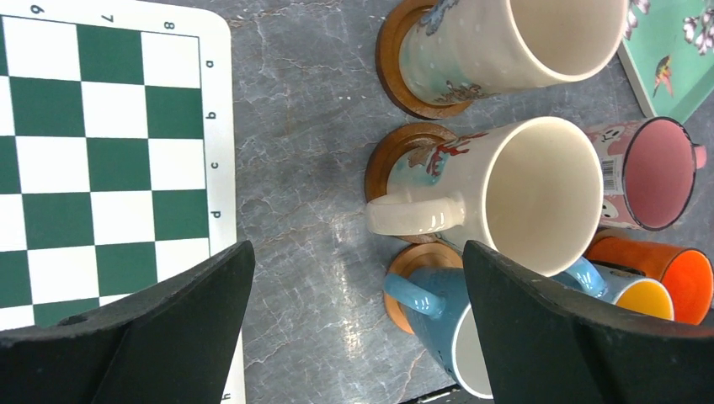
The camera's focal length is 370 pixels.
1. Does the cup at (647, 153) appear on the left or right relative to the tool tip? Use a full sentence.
The cup at (647, 153) lies to the gripper's right.
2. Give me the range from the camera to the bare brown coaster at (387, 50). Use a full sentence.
The distance between the lens and the bare brown coaster at (387, 50) is 30.7 cm.
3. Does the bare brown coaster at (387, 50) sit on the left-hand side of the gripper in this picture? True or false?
false
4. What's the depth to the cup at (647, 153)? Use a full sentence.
The range from the camera to the cup at (647, 153) is 26.9 cm.
